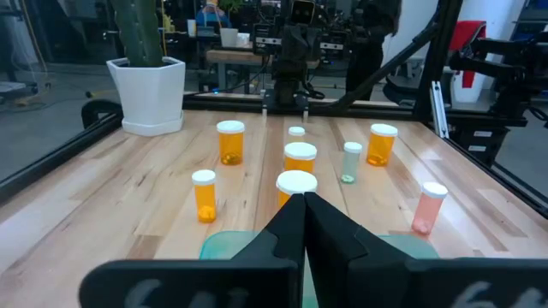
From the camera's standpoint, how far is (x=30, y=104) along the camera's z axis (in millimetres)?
3439

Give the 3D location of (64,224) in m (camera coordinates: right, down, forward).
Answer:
(-0.255, 0.081, 0.329)

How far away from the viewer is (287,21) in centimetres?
53.0

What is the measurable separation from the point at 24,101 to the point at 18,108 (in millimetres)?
237

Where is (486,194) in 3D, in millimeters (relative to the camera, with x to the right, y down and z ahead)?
(327, 59, 427)

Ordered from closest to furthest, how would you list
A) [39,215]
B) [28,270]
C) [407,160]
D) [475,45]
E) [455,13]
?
[28,270] → [39,215] → [407,160] → [455,13] → [475,45]

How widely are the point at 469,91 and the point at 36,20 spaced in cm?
530.7

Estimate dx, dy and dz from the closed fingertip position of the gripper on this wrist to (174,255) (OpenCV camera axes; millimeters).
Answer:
(-120, 87, 187)

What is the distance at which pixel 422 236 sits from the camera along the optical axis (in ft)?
1.115

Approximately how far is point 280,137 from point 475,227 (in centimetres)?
36.6

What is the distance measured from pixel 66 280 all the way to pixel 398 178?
1.504 feet

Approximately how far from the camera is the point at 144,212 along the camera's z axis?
35.5 cm

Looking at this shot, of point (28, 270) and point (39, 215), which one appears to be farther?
point (39, 215)

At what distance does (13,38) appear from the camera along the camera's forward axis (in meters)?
3.419

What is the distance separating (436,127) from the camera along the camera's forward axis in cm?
66.5

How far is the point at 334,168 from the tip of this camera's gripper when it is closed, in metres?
0.377

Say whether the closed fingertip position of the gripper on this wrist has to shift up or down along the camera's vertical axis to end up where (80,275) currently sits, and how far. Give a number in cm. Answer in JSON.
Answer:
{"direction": "down", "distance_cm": 9.7}

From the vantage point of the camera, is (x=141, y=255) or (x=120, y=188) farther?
(x=120, y=188)

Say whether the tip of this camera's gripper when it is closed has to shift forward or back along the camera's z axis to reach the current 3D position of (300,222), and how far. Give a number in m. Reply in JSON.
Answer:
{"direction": "back", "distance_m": 0.031}

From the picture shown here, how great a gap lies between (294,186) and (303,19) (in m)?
0.380

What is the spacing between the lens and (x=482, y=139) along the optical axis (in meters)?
0.778

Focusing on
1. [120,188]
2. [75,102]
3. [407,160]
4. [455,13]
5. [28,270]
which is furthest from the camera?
[75,102]

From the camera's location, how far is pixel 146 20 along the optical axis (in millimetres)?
502

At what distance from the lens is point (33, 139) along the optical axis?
2.581 metres

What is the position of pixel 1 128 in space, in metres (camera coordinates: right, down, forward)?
(-2.740, -0.281, 2.735)

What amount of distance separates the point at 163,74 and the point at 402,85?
8.609 ft

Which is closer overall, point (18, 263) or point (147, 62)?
point (18, 263)
